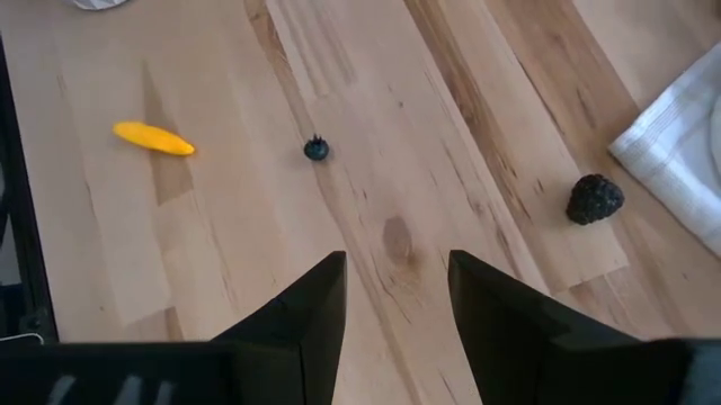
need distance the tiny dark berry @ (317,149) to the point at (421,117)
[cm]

6.7 cm.

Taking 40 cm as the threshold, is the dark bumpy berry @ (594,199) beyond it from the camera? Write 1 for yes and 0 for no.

0

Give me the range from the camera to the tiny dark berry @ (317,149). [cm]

22.4 cm.

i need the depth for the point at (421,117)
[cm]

22.5 cm.

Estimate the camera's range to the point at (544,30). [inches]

8.6 in.

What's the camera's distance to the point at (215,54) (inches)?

10.4 in.

